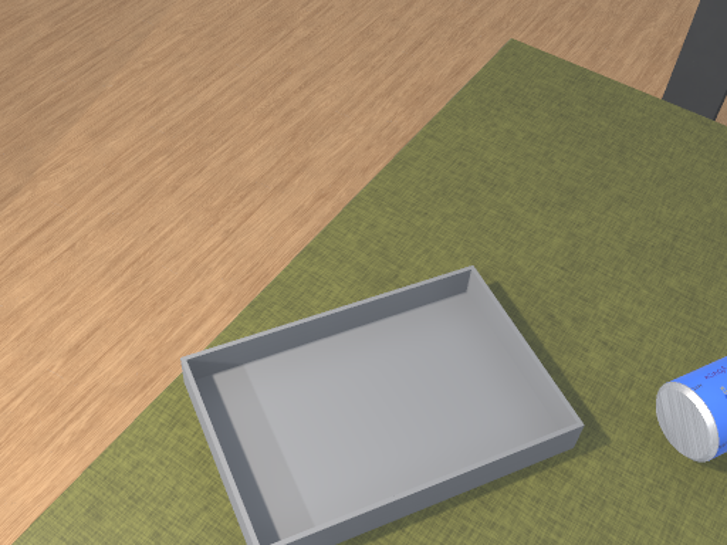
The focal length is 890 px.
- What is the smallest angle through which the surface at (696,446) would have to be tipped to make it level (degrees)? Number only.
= 90
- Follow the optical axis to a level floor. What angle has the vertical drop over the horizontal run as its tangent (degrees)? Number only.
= 49
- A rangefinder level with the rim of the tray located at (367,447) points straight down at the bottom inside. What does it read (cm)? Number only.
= 3.1
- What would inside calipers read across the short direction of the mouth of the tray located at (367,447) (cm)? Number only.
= 16.9
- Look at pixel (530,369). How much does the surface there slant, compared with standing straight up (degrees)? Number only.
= 1
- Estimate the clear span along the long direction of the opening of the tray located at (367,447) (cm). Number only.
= 25.9
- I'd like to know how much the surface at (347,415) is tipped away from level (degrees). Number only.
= 0
